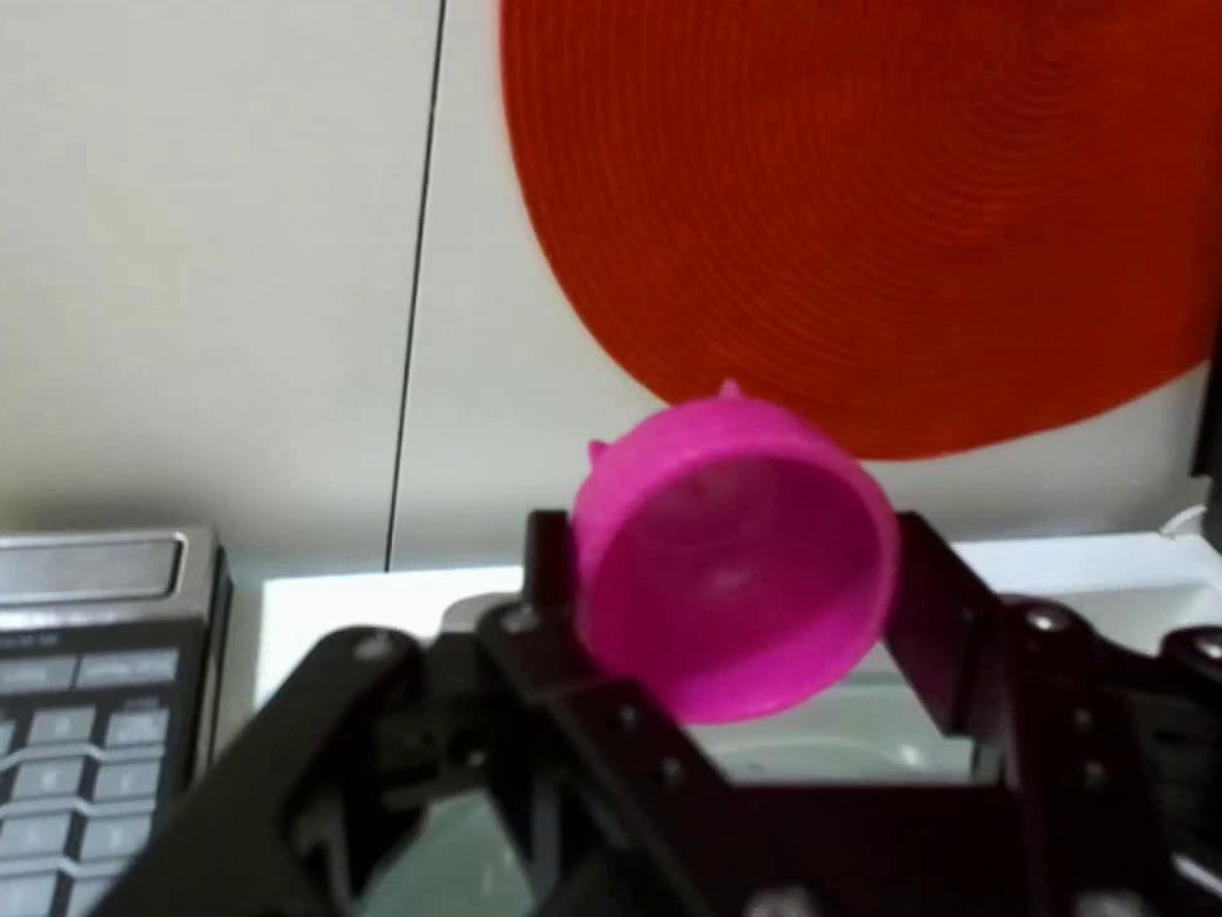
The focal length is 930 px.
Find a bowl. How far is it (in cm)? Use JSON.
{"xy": [741, 636], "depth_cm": 17.7}
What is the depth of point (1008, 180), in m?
0.33
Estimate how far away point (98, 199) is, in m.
0.28
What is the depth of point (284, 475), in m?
0.36
